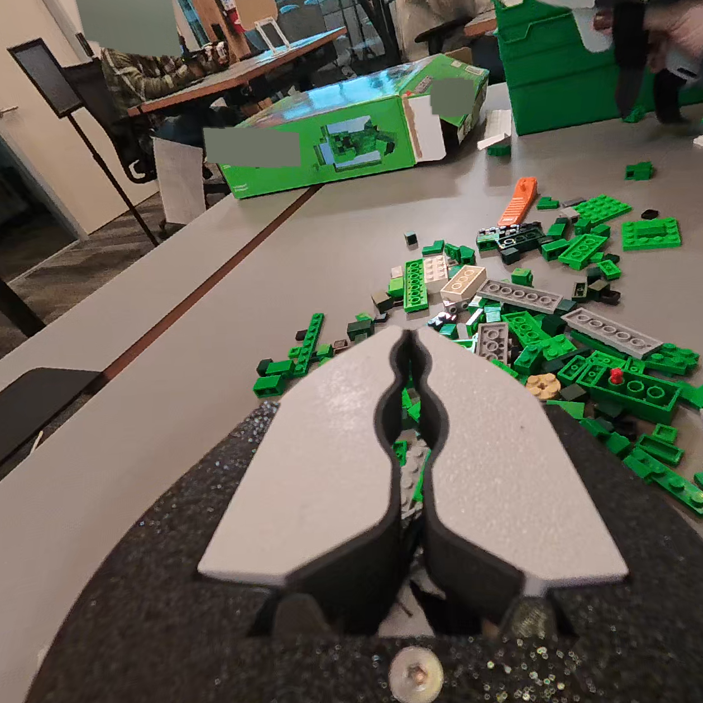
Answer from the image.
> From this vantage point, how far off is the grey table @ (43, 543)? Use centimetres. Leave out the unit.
25.0
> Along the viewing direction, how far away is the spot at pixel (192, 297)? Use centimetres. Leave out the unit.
43.9
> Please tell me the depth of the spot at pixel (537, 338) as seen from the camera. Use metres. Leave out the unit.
0.229
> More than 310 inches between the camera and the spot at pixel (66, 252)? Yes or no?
no
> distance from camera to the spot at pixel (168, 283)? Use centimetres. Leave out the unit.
48.5
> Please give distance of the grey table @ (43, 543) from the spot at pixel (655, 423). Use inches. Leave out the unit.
11.8
